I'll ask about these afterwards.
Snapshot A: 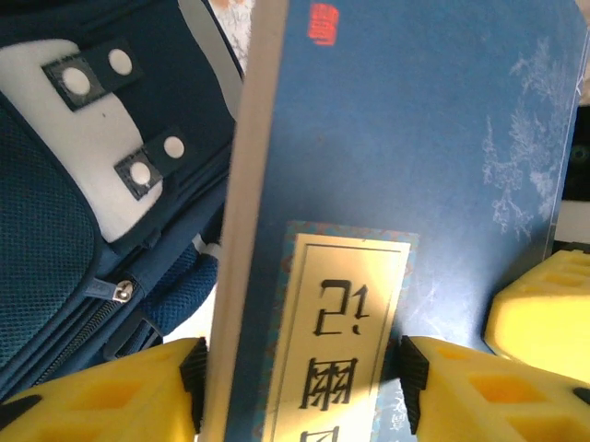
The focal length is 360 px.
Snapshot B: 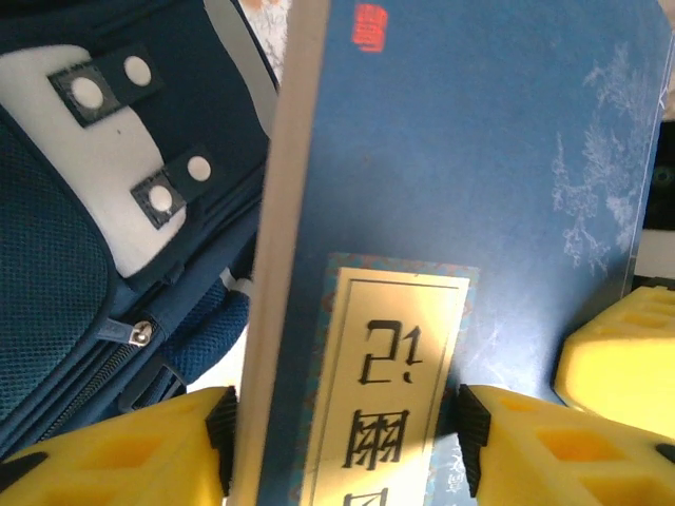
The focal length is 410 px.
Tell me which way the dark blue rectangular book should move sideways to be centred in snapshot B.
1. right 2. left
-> 2.
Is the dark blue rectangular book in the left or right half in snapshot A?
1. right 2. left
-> 1.
